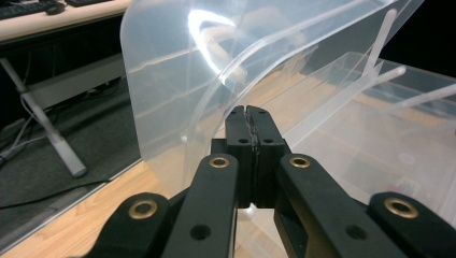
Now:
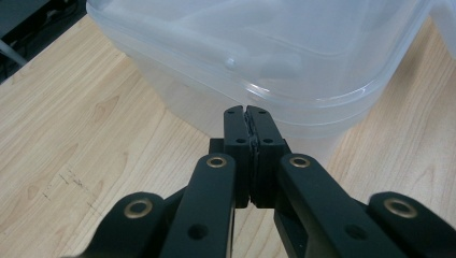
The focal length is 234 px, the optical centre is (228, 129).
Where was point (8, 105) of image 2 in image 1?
[67, 241]
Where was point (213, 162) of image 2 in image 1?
on the gripper
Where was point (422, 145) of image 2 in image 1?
out of view
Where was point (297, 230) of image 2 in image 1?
on the gripper
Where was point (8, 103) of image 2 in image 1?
[68, 238]
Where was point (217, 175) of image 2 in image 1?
on the gripper
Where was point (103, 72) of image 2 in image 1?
hidden
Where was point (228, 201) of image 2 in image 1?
on the gripper
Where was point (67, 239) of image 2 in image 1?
out of view
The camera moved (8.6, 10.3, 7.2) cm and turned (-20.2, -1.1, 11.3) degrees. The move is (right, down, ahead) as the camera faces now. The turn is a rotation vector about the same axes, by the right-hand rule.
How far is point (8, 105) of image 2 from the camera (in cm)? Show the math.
Match in image 1: (67, 241)
Lens distortion: small
Without the rotation = (67, 241) rotated by (20.2, 1.1, -11.3) degrees = (105, 175)
Shift in x = 105 - 8 = 97 px
Pixels from centre = 105 - 228 = -123 px
Depth = (focal length × move right - pixels from centre × move ahead) / shift = (234 × 8.6 - (-123) × 7.2) / 97 = (2012.4 - (-885.6)) / 97 = 2898 / 97 = 29.9 cm
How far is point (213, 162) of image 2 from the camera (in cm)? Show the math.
Match in image 1: it moves with the camera, so can't triangulate
Depth ≈ 7.9 cm
